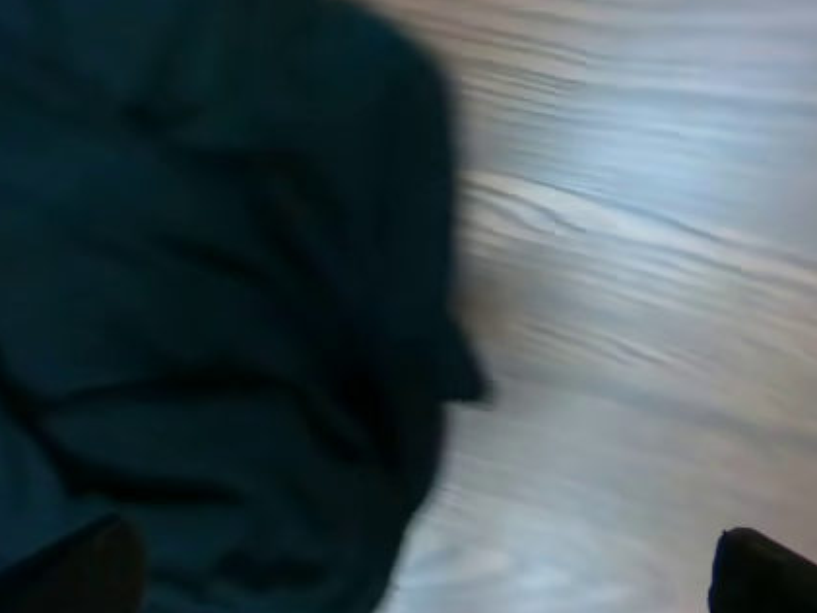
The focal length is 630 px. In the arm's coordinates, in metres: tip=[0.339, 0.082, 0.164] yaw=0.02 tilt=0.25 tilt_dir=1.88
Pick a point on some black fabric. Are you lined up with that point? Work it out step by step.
Black fabric: at (103, 268)
Spot straight below the gripper: (461, 321)
Offset right in the picture: about -0.145 m
Offset up in the picture: about 0.022 m
Picture right, in the arm's axes = (cos(yaw), sin(yaw)) = (cos(0.02), sin(0.02)) = (1.000, 0.020)
Picture up, in the arm's axes = (-sin(yaw), cos(yaw)) = (-0.020, 1.000)
Move = offset right * picture right + offset up * picture up = -0.145 * (1.000, 0.020) + 0.022 * (-0.020, 1.000) = (-0.145, 0.019) m
Goal = tip + move = (0.339, 0.082) + (-0.145, 0.019) = (0.194, 0.101) m
Distance to move = sqrt((-0.145)^2 + 0.019^2) = 0.146 m
Lined up (within 0.02 m)? 0.146 >= 0.02, so no
